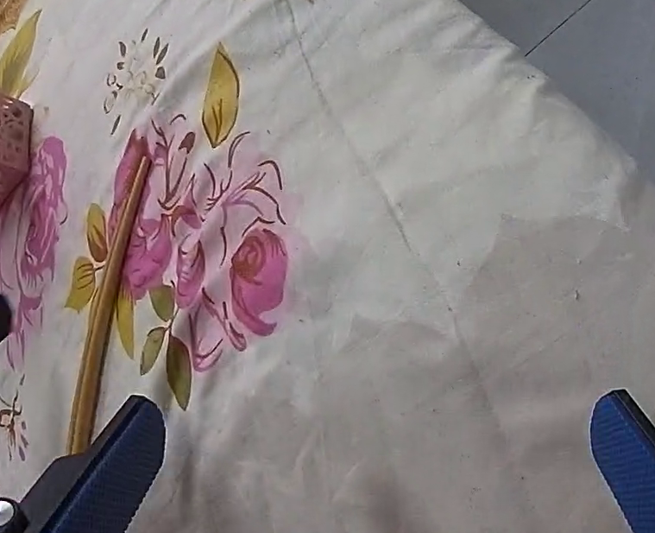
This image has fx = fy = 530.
Q: Tell me the distance between the camera and the surface at (x=113, y=86).
A: I'd say 11.8 inches.
Q: I want to know how far the surface at (x=339, y=421) is from the camera.
A: Maybe 6.8 inches.
Q: How far do you reckon the surface at (x=251, y=470) is from the surface at (x=210, y=307)?
A: Just about 2.7 inches.
Q: Measure the surface at (x=450, y=518) to the surface at (x=113, y=86), straight line.
A: Estimated: 11.7 inches.
Q: When you look at this picture and think about how far things are from the camera, which would you say is nearer, the surface at (x=450, y=518) or the surface at (x=242, y=531)?
A: I'd say the surface at (x=450, y=518).
Q: Estimate depth: the surface at (x=389, y=303).
A: 6.7 inches.
Q: The surface at (x=242, y=531) from the surface at (x=389, y=303), distance?
A: approx 4.2 inches
Q: Depth reading at the surface at (x=210, y=307)?
A: Depth: 8.5 inches.
